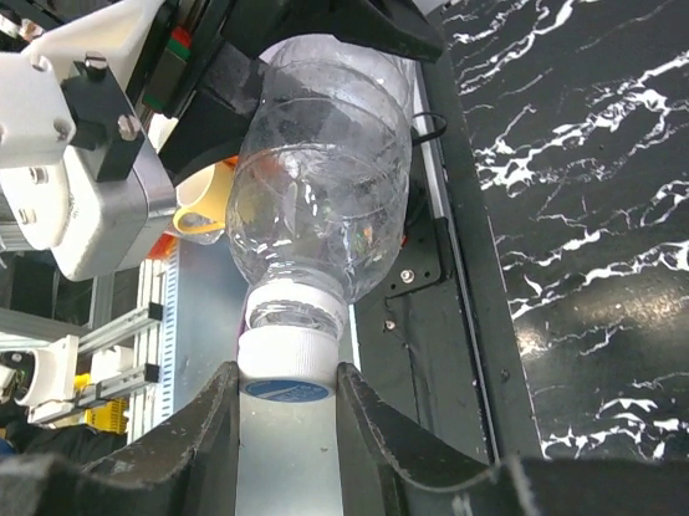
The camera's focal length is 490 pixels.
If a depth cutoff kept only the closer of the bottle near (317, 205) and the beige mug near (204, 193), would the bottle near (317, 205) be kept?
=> yes
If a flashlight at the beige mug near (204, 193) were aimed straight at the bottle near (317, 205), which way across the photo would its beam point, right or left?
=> right
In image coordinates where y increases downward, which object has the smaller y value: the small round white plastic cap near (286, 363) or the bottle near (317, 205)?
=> the bottle
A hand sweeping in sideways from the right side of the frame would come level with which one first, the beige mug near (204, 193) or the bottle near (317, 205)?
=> the bottle
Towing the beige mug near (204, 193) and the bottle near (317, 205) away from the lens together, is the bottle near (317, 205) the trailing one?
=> yes
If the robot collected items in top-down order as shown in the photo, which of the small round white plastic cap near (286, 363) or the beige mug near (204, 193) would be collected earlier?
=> the beige mug
